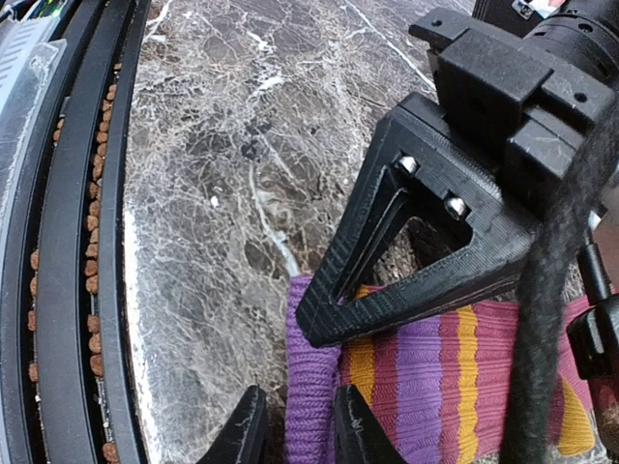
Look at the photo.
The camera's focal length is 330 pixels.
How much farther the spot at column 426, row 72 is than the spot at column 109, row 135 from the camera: 8.4 cm.
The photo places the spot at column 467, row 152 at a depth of 8.4 cm.
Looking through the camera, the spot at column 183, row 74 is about 17.5 cm away.
